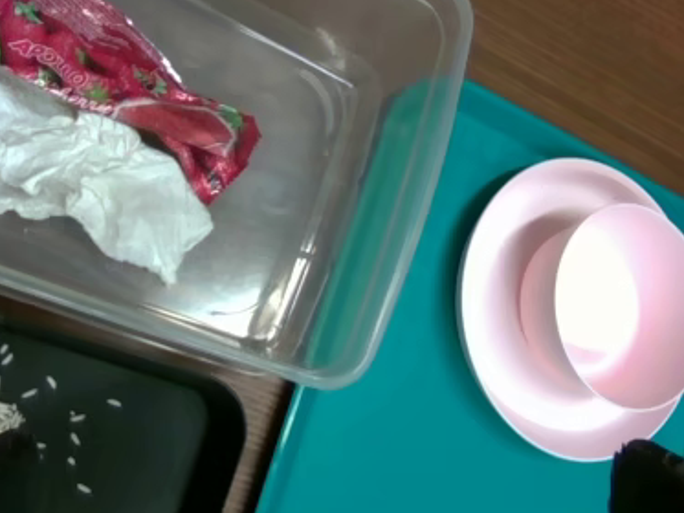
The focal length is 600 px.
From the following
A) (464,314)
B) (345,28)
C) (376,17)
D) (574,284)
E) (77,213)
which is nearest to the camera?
(77,213)

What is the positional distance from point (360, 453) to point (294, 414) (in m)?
0.049

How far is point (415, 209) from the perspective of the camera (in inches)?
9.55

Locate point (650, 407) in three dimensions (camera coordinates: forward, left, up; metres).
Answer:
(0.365, -0.188, -0.092)

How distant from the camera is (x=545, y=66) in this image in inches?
16.35

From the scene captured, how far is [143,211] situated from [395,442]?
0.612 ft

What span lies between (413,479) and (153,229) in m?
0.200

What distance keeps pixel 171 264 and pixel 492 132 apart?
22.2 cm

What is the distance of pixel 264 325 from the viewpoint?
0.318 m

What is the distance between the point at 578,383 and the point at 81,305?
27.8cm

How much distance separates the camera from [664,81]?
458 mm

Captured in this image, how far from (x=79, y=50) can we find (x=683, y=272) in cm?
37.9

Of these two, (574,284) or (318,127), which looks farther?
(574,284)

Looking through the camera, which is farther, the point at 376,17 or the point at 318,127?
the point at 318,127

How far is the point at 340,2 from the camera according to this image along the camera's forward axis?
0.966 feet

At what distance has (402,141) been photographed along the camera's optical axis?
0.927 ft

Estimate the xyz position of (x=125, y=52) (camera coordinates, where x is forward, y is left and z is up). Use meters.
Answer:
(0.267, 0.099, 0.093)

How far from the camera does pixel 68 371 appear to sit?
0.912 ft

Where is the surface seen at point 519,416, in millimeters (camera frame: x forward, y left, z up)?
(362, -107, -97)

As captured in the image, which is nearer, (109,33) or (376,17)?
(109,33)

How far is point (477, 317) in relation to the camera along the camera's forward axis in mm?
360

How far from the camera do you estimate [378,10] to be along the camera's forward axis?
0.287m

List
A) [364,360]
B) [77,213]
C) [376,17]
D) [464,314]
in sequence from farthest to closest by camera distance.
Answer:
[464,314] → [376,17] → [77,213] → [364,360]
